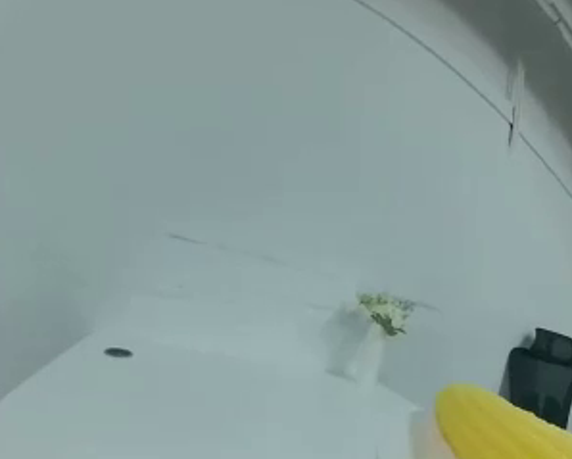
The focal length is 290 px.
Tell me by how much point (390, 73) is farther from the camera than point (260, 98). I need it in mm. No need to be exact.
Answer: 171 millimeters
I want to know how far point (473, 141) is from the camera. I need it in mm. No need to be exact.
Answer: 1281 millimeters
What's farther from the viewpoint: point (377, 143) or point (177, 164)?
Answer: point (377, 143)
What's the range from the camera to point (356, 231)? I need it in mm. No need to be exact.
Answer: 1032 millimeters
